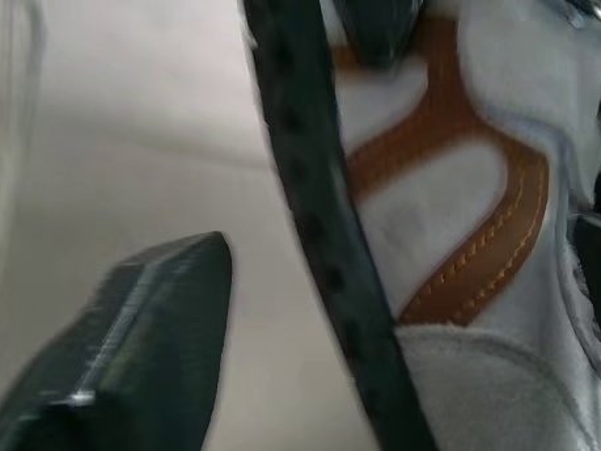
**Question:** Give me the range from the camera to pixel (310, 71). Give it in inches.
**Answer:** 4.1 inches.

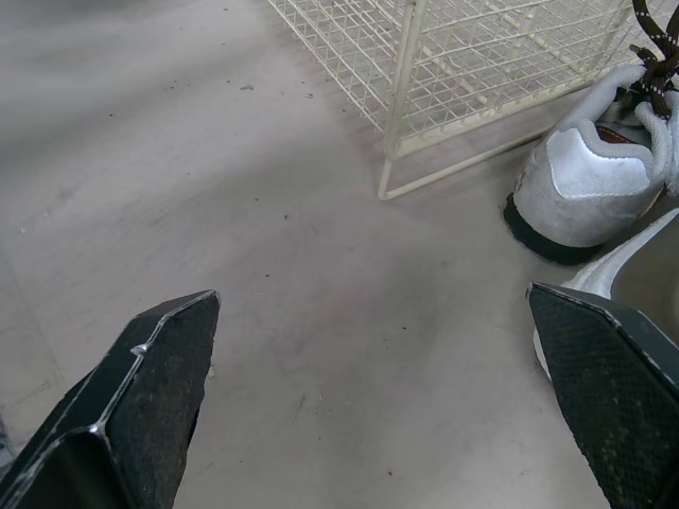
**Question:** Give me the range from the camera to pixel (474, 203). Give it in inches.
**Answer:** 8.2 inches.

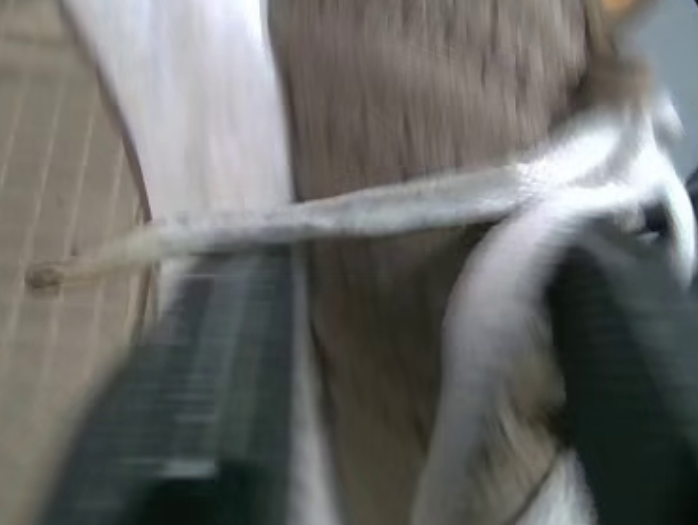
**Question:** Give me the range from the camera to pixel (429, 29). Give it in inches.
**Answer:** 3.7 inches.

